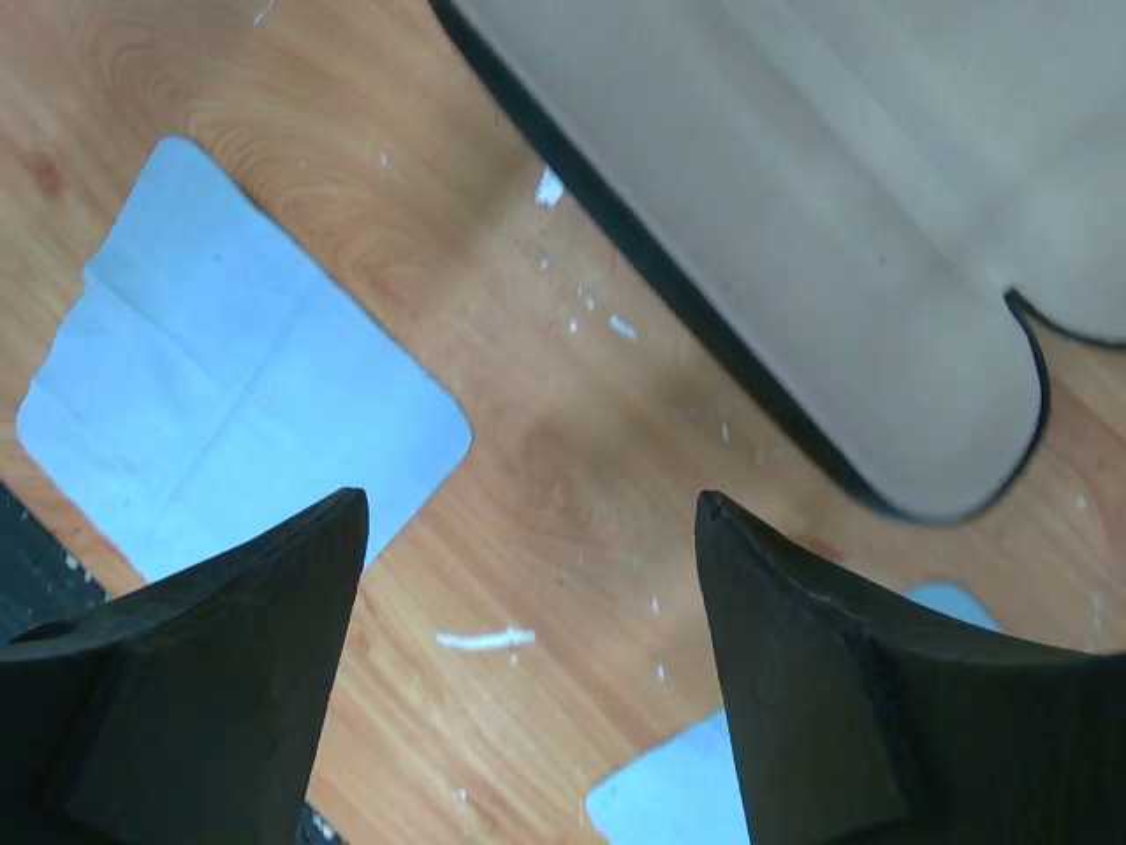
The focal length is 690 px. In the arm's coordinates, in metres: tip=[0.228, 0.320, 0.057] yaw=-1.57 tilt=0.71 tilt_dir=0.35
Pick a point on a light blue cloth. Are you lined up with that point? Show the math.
Light blue cloth: pixel (217, 388)
Where the gripper would land, going straight down: (580, 455)
Error right in the picture ≈ -0.122 m
Error up in the picture ≈ 0.013 m
Picture right, in the arm's axes = (cos(yaw), sin(yaw)) = (cos(-1.57), sin(-1.57)) = (0.001, -1.000)
Picture up, in the arm's axes = (-sin(yaw), cos(yaw)) = (1.000, 0.001)
Move = error right × picture right + error up × picture up = -0.122 × (0.001, -1.000) + 0.013 × (1.000, 0.001) = (0.013, 0.122) m
Target = tip + move = (0.228, 0.320) + (0.013, 0.122) = (0.241, 0.442) m
Length of the move = √(0.013² + 0.122²) = 0.123 m
Lined up (within 0.02 m)? 0.123 ≥ 0.02, so no
